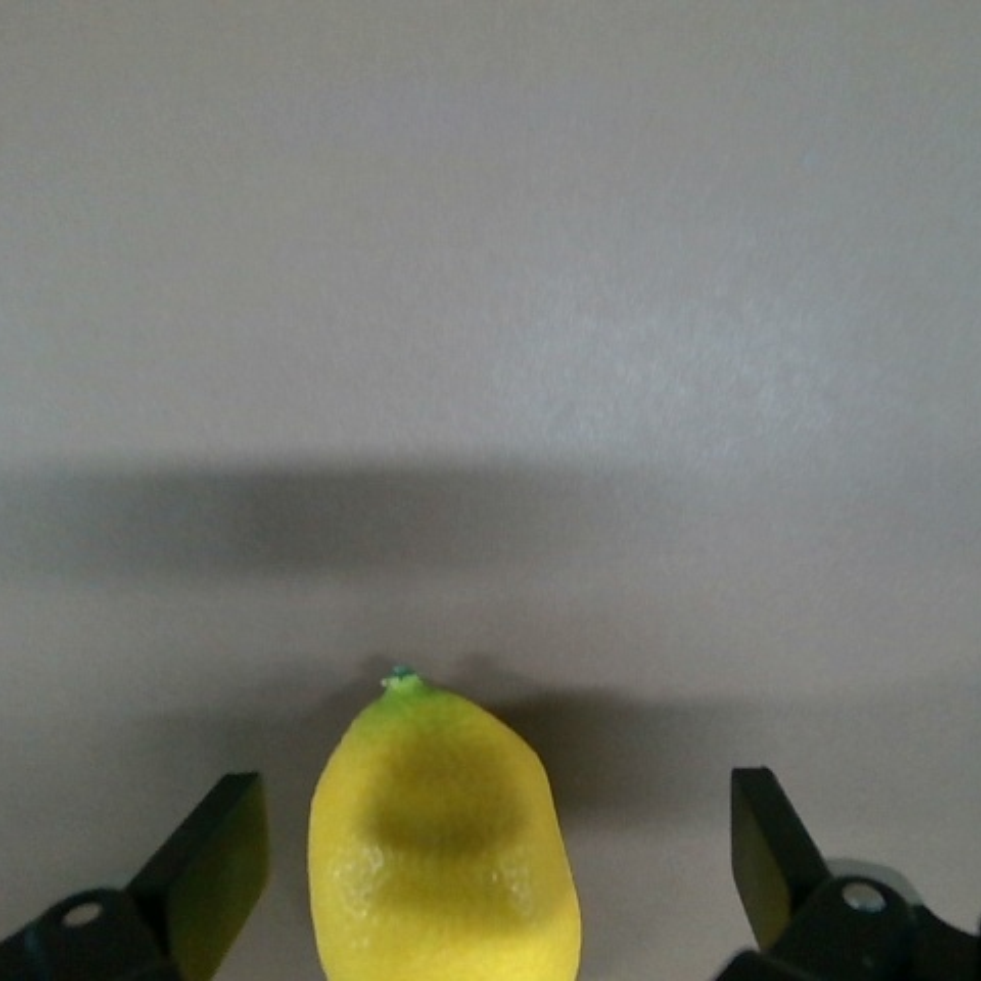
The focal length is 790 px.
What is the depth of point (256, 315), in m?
0.208
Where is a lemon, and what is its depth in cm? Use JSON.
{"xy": [436, 853], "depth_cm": 16.3}
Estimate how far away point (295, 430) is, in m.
0.210
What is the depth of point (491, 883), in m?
0.163
